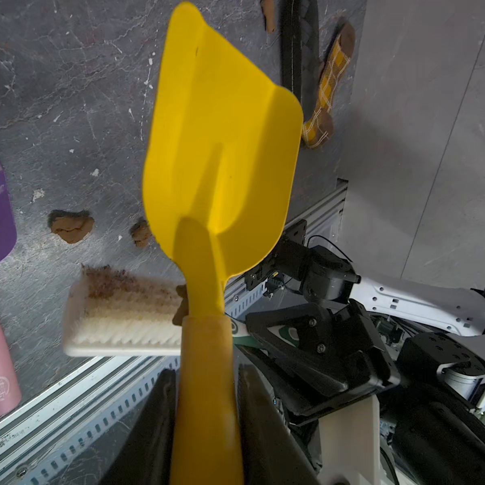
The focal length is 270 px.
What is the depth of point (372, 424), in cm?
17.7
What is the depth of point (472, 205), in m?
0.562
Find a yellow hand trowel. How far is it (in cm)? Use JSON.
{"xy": [226, 120], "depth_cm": 11.5}
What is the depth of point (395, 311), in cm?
40.6
